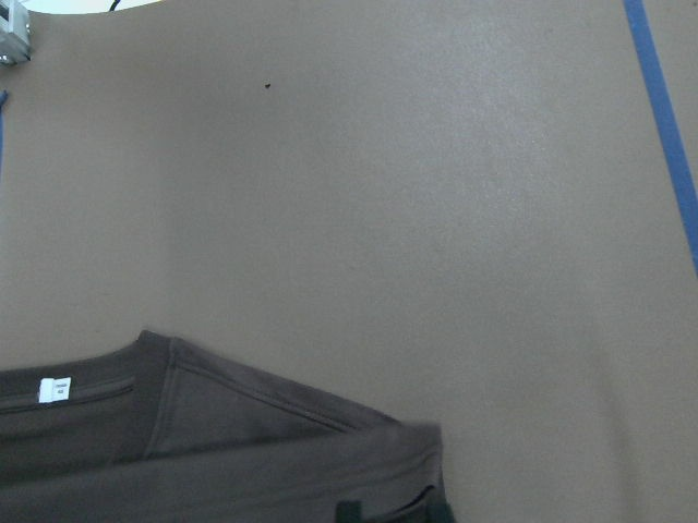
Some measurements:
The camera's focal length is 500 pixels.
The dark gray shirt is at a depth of 26.9 cm.
